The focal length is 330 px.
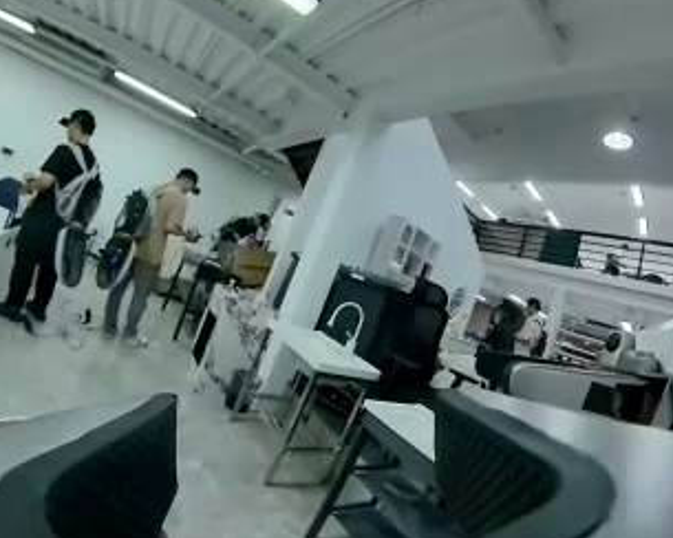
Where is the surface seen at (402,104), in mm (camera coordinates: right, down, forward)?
(551, -1317, 2485)

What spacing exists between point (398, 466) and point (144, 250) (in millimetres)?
2525

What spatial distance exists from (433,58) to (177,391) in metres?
3.149

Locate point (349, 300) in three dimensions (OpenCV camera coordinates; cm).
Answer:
(10.5, 25.5, 264.4)

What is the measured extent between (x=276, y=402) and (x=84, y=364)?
4.725 ft

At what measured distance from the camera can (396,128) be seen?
406.5cm

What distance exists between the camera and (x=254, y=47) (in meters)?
2.414

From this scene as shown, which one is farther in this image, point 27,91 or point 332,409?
point 27,91

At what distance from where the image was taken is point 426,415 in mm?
1588

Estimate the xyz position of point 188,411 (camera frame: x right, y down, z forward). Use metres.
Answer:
(-1.009, 1.012, 2.128)

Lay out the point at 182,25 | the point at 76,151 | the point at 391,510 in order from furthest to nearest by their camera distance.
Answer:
the point at 182,25
the point at 76,151
the point at 391,510

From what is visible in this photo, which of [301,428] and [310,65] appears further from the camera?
[310,65]

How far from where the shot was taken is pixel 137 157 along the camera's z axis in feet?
15.710

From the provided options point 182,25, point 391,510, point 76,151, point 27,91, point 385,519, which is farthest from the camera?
point 27,91

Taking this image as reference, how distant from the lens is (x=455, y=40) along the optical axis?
1899 mm

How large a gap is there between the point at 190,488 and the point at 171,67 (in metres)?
4.455

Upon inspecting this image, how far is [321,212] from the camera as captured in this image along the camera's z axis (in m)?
2.776

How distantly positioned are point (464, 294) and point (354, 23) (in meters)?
4.663

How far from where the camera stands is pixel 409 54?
2.196 metres

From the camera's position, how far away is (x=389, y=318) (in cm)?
238.0

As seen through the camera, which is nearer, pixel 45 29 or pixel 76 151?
pixel 76 151

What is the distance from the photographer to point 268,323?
2.300 m

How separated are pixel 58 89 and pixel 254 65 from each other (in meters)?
3.745
